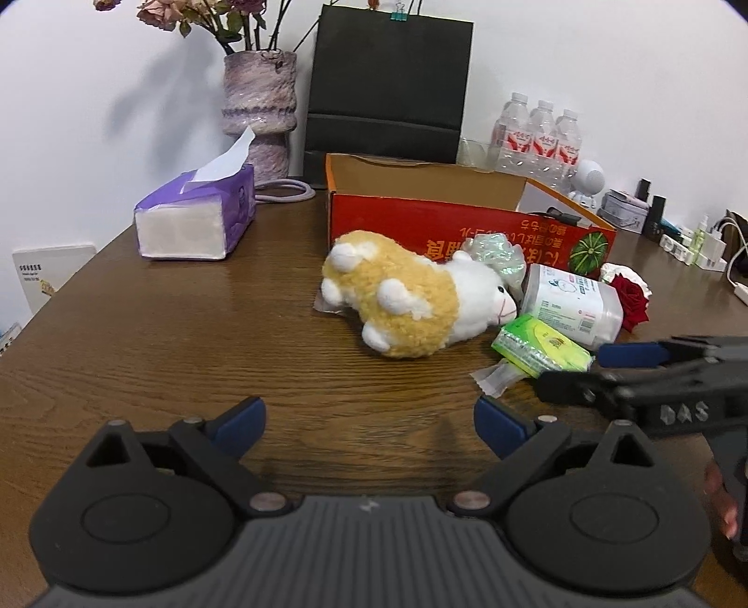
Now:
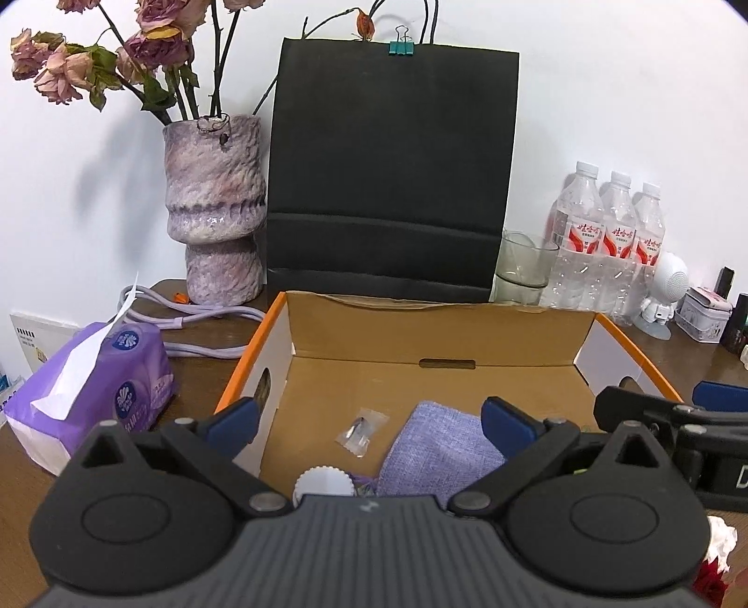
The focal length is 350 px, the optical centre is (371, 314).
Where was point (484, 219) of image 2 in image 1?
[449, 119]
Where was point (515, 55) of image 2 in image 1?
[471, 24]
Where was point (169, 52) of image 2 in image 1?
[254, 3]
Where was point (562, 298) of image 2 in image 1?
hidden
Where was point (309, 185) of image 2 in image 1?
[337, 96]
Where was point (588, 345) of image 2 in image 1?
[523, 199]
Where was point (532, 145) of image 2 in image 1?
[481, 81]
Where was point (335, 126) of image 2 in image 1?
[356, 61]
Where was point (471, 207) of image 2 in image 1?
[441, 112]
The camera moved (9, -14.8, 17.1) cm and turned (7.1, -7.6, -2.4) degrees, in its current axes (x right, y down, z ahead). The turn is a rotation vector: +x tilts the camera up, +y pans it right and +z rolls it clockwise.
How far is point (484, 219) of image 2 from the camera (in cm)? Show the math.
In image 1: (449, 119)
Lens distortion: too large to triangulate
Depth ≈ 33.7 cm
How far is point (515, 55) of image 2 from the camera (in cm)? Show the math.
In image 1: (471, 24)
Lens distortion: too large to triangulate
Depth ≈ 25.0 cm
